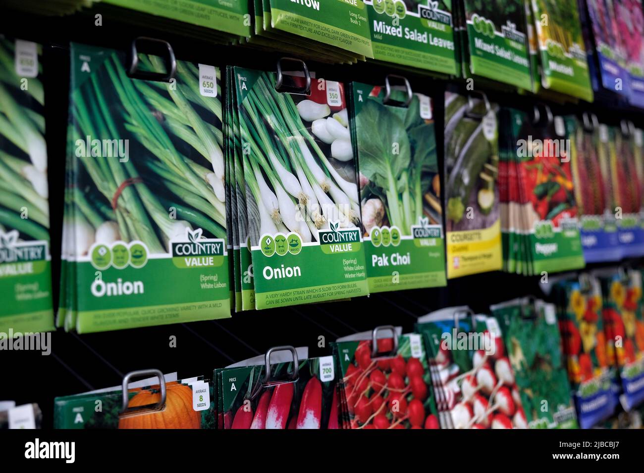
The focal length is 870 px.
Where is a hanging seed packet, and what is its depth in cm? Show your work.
Location: (145, 194)
Edge pixels: (141, 53), (148, 323)
Size in pixels = sqrt((148 - 141)^2 + (323 - 53)^2) = 270 px
Physical size: about 15.5 cm
Distance = focal length * physical size / size in pixels = 870 * 15.5 / 270 = 49.9 cm
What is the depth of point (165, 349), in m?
0.564
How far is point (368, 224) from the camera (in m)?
0.610
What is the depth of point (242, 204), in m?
0.538
